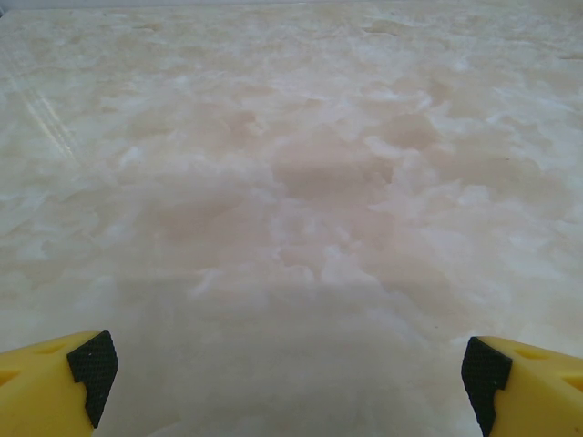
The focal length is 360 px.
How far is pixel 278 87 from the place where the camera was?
0.266m

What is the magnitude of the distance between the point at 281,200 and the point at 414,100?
0.132m

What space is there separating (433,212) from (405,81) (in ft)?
0.415

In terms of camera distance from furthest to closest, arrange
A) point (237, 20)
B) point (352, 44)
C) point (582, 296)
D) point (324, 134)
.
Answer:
point (237, 20) → point (352, 44) → point (324, 134) → point (582, 296)

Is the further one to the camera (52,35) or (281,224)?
(52,35)

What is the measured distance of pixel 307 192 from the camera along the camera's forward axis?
0.203m

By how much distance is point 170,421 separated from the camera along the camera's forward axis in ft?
0.440

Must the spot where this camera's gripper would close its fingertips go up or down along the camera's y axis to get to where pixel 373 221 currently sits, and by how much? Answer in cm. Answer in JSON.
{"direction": "up", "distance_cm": 3.4}

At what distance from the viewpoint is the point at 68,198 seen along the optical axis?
203 mm

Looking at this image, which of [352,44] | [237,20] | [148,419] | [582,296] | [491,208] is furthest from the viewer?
[237,20]

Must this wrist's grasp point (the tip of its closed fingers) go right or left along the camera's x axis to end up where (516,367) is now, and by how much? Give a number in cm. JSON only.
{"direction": "right", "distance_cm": 4.7}

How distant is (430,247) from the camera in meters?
0.180

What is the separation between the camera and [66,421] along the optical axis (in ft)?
0.249

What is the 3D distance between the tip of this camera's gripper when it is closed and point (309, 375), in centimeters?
5.8

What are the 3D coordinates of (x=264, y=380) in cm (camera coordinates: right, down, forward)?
(-0.8, 6.3, 14.3)

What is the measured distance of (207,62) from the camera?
0.952 ft

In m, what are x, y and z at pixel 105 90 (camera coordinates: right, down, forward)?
(-0.136, -0.099, 0.268)

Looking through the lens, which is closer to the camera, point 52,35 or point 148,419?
point 148,419

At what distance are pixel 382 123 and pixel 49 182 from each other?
0.211 metres

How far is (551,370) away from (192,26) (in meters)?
0.360

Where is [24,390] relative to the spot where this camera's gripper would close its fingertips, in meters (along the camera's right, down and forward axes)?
(-0.048, -0.004, -0.030)

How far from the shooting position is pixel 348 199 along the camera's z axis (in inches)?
7.84

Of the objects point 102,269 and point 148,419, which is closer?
point 148,419

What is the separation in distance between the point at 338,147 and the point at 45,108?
0.212 meters

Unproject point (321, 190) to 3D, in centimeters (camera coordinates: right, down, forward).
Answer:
(2.0, -1.7, 20.3)

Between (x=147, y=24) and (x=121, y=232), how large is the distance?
24.3 centimetres

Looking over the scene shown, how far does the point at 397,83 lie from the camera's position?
0.267 m
